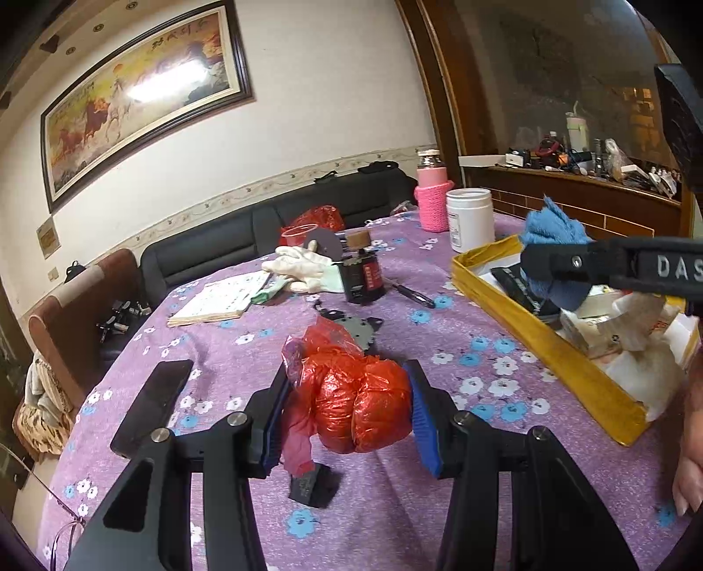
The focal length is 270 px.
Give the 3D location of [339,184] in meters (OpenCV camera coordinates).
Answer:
(-0.065, -0.671, 1.528)

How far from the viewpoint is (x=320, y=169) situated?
5.314ft

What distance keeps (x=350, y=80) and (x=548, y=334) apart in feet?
6.367

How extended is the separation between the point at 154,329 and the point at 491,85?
72.76 inches

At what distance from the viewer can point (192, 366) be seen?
0.303 m

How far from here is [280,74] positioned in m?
1.280

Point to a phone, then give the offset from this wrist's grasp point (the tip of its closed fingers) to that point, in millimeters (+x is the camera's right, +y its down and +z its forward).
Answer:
[154, 404], offset (-236, 96, 112)

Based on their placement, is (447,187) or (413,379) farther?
(447,187)

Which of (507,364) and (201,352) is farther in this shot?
(201,352)

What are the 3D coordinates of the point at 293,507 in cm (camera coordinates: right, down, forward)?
(-4.0, 14.9, 14.3)

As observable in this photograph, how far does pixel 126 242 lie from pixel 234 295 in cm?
167.8

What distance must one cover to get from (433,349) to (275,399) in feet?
0.689

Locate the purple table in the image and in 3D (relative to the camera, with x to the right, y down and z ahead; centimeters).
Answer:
[483,352], at (13.2, 5.6, 24.1)

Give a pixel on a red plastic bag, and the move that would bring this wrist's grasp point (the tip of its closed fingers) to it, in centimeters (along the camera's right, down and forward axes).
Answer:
[356, 400], offset (0.2, 0.5, -3.4)

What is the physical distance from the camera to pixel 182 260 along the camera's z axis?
137.6 cm

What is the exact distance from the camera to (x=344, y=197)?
59.60 inches

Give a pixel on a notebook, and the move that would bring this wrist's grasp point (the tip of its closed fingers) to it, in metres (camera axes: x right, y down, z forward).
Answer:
[220,299], offset (-0.264, -0.028, 0.373)

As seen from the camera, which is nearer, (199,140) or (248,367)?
(248,367)

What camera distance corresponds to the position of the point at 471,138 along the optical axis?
4.073ft

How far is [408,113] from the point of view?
1.587 meters

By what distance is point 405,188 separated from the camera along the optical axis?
60.97 inches
